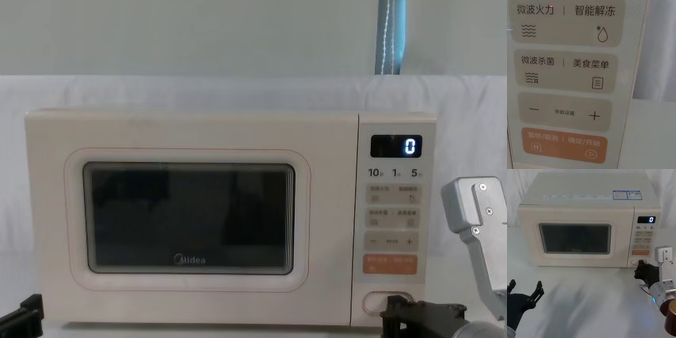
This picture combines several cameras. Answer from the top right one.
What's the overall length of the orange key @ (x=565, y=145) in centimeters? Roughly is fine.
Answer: approx. 6 centimetres
